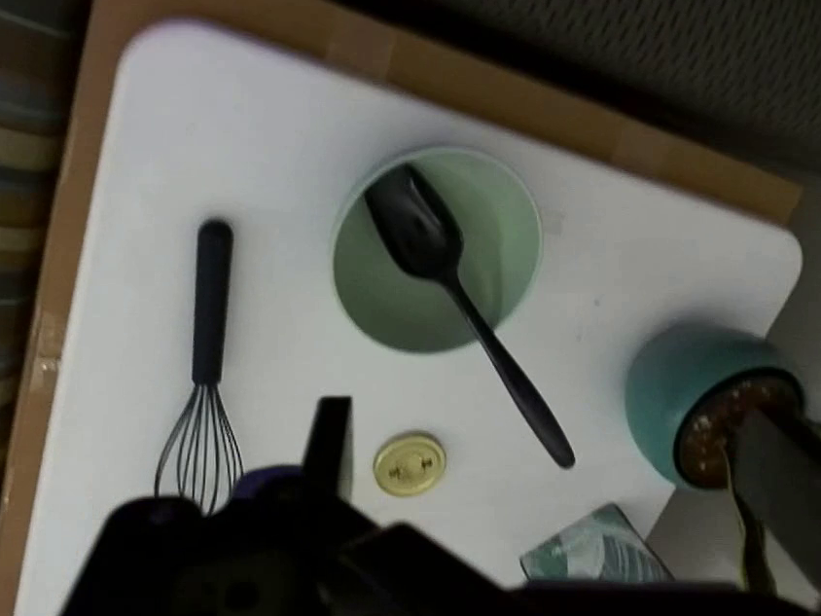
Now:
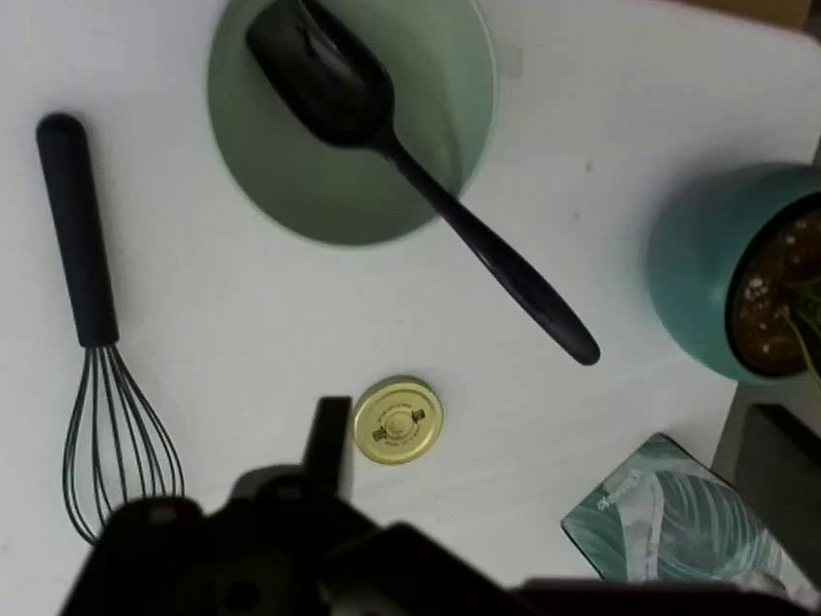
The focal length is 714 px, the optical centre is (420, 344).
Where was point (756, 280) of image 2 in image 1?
[704, 418]
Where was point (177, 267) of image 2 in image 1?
[273, 332]
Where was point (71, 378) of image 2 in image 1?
[179, 402]
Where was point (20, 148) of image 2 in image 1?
[184, 239]
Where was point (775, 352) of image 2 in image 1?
[709, 470]
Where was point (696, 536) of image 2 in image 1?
hidden
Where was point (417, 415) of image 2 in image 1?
[426, 462]
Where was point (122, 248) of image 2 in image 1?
[237, 314]
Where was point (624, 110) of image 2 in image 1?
[631, 265]
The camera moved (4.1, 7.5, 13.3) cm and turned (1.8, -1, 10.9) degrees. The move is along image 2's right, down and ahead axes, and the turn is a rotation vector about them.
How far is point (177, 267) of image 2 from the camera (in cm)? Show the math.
In image 1: (273, 332)
Lens distortion: small
Corrected for the turn = (273, 332) rotated by (-1.8, 1, -10.9) degrees = (288, 381)
Shift in y = 381 - 267 = 114 px
Pixels from centre = 381 - 344 = 37 px
Depth = (focal length * move down - pixels from centre * move ahead) / shift = (714 * 7.5 - 37 * 13.3) / 114 = (5355 - 492.1) / 114 = 4862.9 / 114 = 42.7 cm
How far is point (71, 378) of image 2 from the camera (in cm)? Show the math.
In image 1: (179, 402)
Lens distortion: small
Corrected for the turn = (179, 402) rotated by (-1.8, 1, -10.9) degrees = (209, 467)
Shift in x = 209 - 71 = 138 px
Pixels from centre = 209 - 420 = -211 px
Depth = (focal length * move right - pixels from centre * move ahead) / shift = (714 * 4.1 - (-211) * 13.3) / 138 = (2927.4 - (-2806.3)) / 138 = 5733.7 / 138 = 41.5 cm
